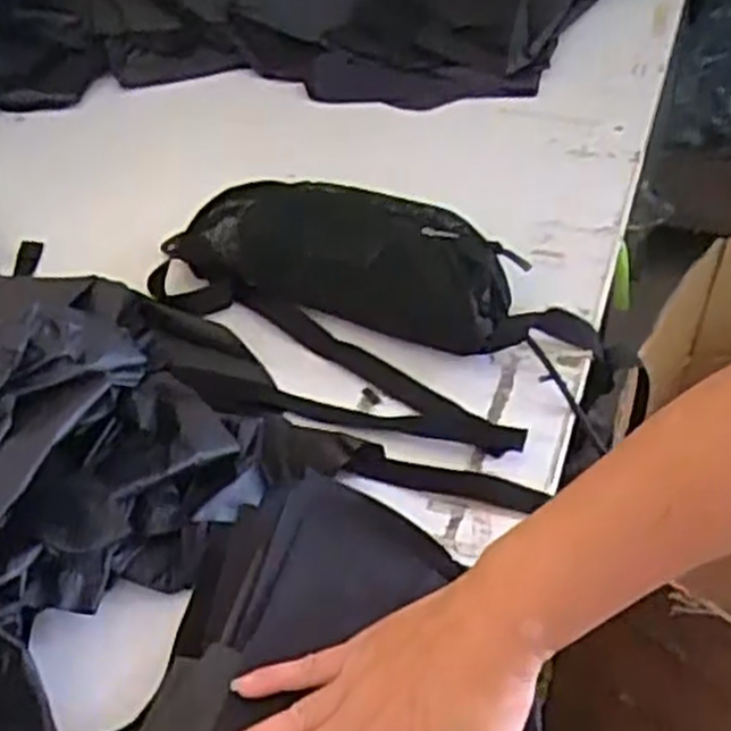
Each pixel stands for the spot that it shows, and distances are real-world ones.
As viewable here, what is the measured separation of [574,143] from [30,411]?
62.0cm

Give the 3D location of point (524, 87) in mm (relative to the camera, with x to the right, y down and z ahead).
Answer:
(179, -312, 1023)

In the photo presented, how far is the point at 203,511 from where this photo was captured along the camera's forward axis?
57.1 cm

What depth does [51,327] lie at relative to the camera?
1.811ft

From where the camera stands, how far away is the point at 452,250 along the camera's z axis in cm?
68.1

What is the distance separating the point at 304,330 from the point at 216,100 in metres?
0.46

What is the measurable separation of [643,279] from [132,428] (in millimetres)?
1459

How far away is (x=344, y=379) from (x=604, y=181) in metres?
0.37

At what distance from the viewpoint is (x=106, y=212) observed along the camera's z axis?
1.13 meters

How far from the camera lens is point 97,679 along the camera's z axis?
1.701ft

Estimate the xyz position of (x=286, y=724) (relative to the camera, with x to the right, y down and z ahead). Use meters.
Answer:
(-0.039, 0.178, 0.444)

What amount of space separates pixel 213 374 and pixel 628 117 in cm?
55.3

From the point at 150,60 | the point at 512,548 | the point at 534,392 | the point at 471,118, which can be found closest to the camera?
the point at 512,548

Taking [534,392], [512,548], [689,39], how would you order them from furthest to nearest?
[689,39], [534,392], [512,548]

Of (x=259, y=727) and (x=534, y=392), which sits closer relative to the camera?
(x=259, y=727)

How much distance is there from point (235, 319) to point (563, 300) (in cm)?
26.7

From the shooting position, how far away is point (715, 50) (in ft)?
5.69

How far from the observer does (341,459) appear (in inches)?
23.07

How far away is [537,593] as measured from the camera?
1.377 feet

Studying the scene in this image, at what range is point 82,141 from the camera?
1056 millimetres

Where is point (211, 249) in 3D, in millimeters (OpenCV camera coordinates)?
(-130, -98, 764)

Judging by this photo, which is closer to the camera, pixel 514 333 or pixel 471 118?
pixel 514 333
